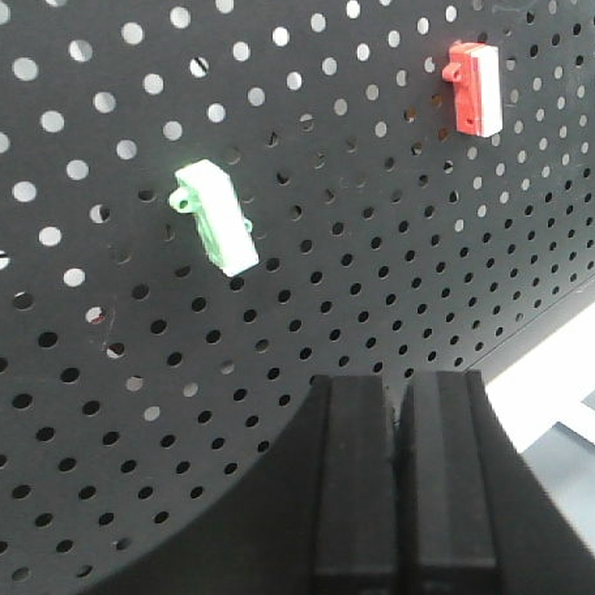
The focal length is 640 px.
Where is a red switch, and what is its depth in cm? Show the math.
Pixel: (472, 89)
Edges: (469, 42), (475, 135)
Span in pixels = sqrt((475 - 469)**2 + (135 - 42)**2) = 93 px
Real span ~ 3.9 cm
Distance from the camera = focal length * real span / span in pixels = 640 * 3.9 / 93 = 26.8 cm
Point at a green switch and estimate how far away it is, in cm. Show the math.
Pixel: (214, 217)
Edges: (186, 165), (240, 273)
Span in pixels = sqrt((240 - 186)**2 + (273 - 165)**2) = 121 px
Real span ~ 4.2 cm
Distance from the camera = focal length * real span / span in pixels = 640 * 4.2 / 121 = 22.2 cm
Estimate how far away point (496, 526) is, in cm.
7.4
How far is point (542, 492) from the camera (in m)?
0.080
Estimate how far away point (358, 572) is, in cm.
6.5
